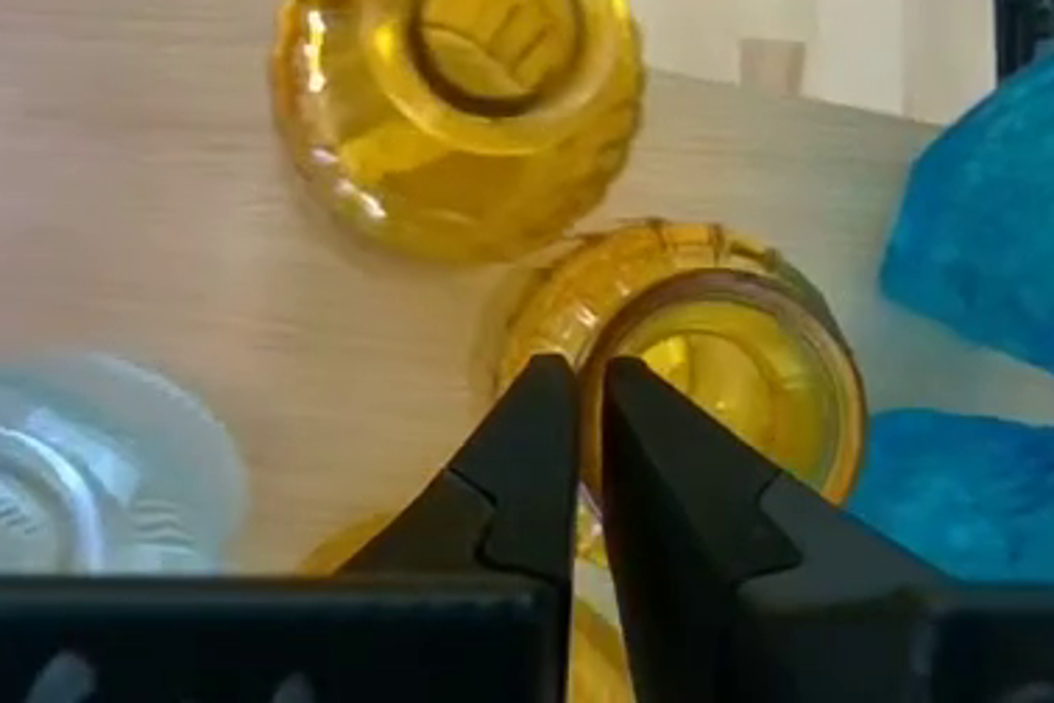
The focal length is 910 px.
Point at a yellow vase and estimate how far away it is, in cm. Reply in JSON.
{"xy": [455, 57], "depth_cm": 12.2}
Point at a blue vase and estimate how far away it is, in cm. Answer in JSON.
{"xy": [1024, 503], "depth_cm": 17.0}
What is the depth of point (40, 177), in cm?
19.5
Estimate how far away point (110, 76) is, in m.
0.200
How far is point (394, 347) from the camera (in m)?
0.209
